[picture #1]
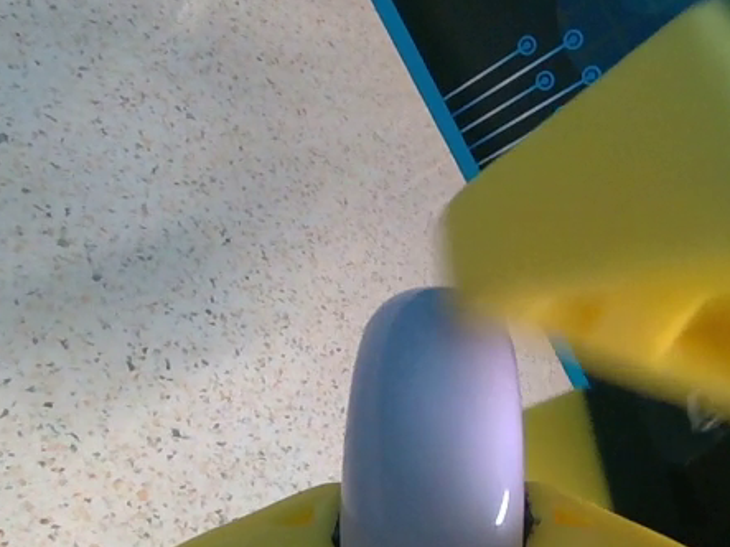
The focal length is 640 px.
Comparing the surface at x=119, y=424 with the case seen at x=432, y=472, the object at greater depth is the surface at x=119, y=424.
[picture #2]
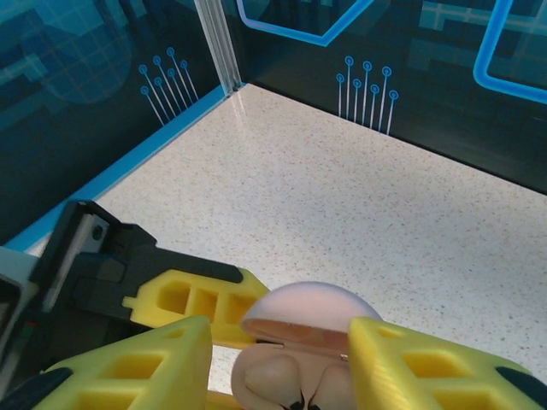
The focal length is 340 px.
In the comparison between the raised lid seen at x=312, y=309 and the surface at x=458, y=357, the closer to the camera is the surface at x=458, y=357.
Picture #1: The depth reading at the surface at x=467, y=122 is 64 cm.
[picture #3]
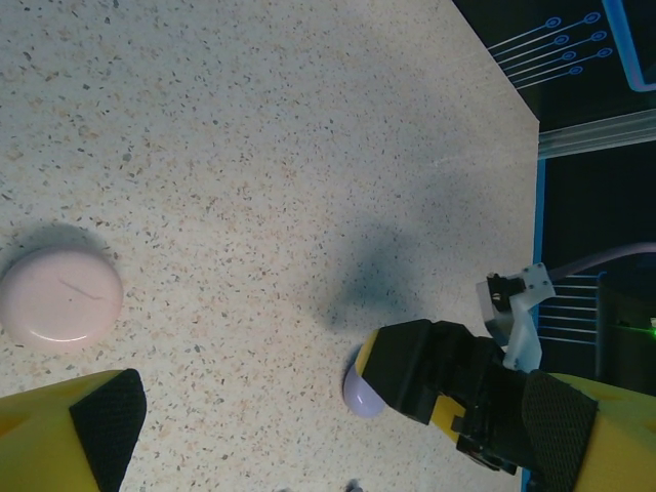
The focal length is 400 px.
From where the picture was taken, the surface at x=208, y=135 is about 25 cm away.
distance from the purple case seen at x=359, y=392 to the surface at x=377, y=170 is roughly 20 cm
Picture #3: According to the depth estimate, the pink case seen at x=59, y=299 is 18 cm from the camera.
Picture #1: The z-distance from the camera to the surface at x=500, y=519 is 6 cm.
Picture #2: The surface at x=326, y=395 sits 10 cm from the camera.
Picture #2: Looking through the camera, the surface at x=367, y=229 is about 52 cm away.
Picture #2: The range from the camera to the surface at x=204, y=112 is 79 cm.
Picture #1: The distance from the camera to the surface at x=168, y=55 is 34 cm.
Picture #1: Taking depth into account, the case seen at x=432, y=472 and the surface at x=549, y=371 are 52 cm apart.
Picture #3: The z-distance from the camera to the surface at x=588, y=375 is 64 cm.
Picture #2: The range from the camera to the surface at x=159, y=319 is 11 cm.
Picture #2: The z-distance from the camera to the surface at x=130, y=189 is 66 cm.
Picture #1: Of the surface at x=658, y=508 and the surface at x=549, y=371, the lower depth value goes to the surface at x=658, y=508.
